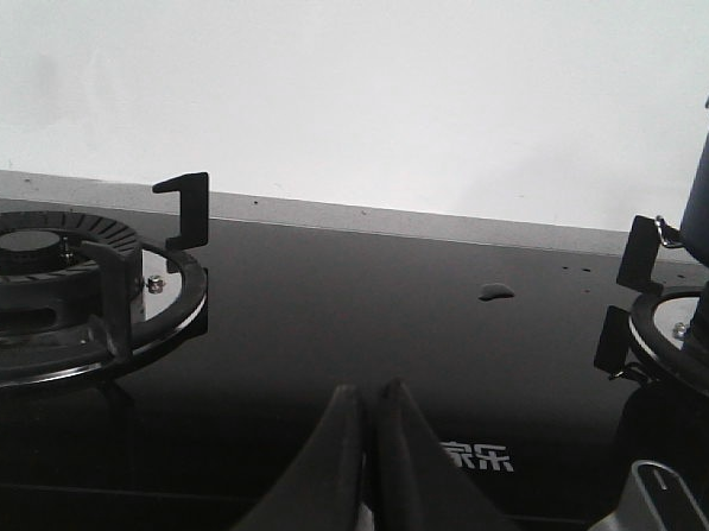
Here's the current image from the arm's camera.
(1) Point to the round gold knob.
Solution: round gold knob not visible
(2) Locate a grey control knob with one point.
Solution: column 657, row 523
